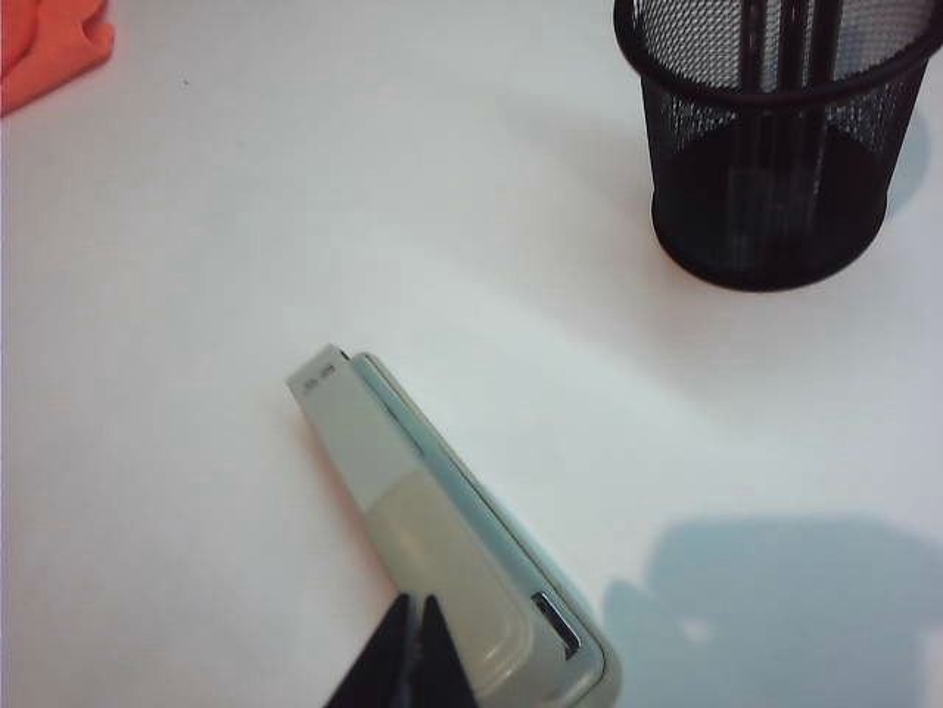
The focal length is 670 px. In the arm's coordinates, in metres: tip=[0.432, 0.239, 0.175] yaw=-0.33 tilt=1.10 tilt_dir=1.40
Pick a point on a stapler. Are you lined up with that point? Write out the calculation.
Stapler: at (444, 516)
Where the gripper would land, going straight down: (545, 670)
Error right in the picture ≈ -0.027 m
Error up in the picture ≈ 0.039 m
Picture right, in the arm's axes = (cos(yaw), sin(yaw)) = (cos(-0.33), sin(-0.33)) = (0.946, -0.324)
Picture up, in the arm's axes = (-sin(yaw), cos(yaw)) = (0.324, 0.946)
Move = error right * picture right + error up * picture up = -0.027 * (0.946, -0.324) + 0.039 * (0.324, 0.946) = (-0.013, 0.046) m
Goal = tip + move = (0.432, 0.239) + (-0.013, 0.046) = (0.419, 0.285) m
Length of the move = sqrt((-0.013)^2 + 0.046^2) = 0.048 m
Lined up (within 0.02 m)? 0.048 >= 0.02, so no
